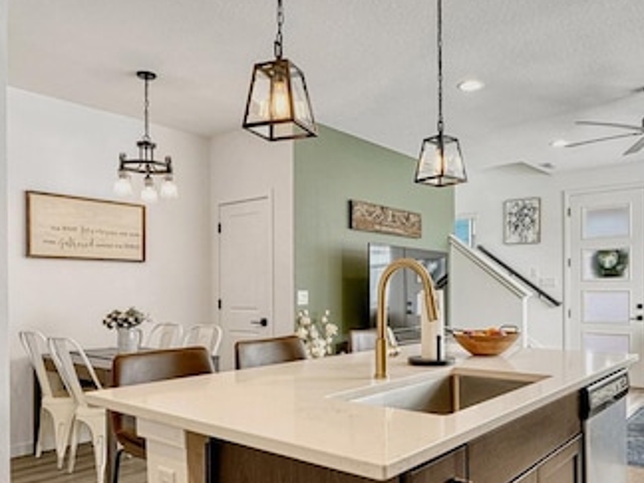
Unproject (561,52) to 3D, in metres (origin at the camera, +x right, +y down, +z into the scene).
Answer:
(1.47, -1.14, 3.39)

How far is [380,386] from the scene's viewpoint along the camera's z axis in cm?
174

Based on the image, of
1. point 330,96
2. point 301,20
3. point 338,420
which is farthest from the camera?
point 330,96

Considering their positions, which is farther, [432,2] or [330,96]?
[330,96]

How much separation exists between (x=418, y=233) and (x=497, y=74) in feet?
8.02

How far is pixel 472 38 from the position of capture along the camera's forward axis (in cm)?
326

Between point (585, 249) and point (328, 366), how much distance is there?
5.40m

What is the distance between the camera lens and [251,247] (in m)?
5.11

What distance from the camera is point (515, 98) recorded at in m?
4.23

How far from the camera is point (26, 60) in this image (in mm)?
3867

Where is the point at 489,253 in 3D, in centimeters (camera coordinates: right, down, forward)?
(226, 16, 735)

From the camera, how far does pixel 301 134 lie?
1.89 meters

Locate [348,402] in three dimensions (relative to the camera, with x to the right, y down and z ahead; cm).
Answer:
(8, 44, 153)

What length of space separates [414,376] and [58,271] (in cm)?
343

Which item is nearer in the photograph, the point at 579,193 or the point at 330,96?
the point at 330,96

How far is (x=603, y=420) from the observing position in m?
1.95

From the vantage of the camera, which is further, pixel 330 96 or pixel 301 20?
pixel 330 96

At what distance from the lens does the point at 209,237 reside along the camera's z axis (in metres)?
5.52

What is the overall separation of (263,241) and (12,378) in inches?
81.9

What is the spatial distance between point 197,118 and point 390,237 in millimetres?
2084

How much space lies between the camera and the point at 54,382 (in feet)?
13.7

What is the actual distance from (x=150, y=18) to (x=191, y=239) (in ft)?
8.13

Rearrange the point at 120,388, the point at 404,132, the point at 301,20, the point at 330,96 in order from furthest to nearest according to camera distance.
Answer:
the point at 404,132, the point at 330,96, the point at 301,20, the point at 120,388
